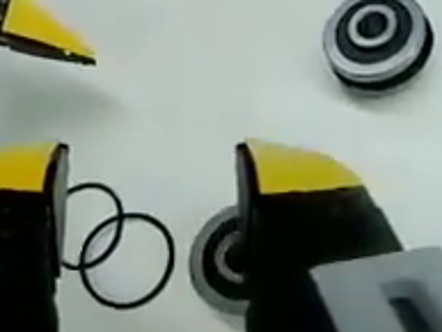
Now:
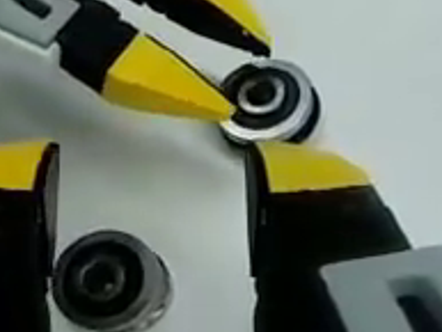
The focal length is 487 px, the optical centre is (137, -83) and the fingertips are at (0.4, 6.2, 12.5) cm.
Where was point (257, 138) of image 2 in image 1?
[368, 74]
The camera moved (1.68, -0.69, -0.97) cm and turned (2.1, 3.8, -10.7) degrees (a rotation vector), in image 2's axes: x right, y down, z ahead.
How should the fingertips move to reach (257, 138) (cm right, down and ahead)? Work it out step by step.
In image 1: (368, 74)
Lens distortion: too large to triangulate
Estimated depth ~ 16.9 cm
Right of the camera ~ 4.6 cm
Down from the camera ~ 8.5 cm
Offset = (right, down, depth) - fingertips = (4.6, 8.5, 16.9) - (0.4, 6.2, 12.5) = (4.2, 2.3, 4.4) cm
Between the fingers? no
